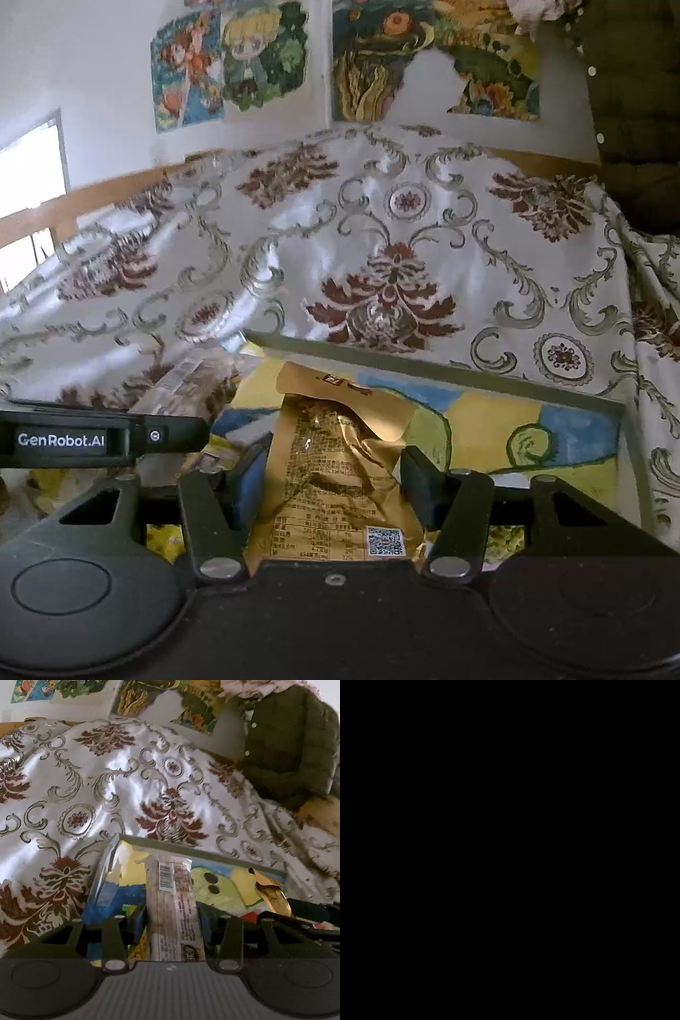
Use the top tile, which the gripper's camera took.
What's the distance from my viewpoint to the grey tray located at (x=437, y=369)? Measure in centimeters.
30.9
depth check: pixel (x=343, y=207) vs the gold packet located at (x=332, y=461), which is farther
pixel (x=343, y=207)
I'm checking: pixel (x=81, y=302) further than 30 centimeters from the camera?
Yes.
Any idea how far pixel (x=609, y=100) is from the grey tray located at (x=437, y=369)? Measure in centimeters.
65.1
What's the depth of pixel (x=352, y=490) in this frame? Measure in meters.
0.128
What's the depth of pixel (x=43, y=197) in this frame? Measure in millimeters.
1190
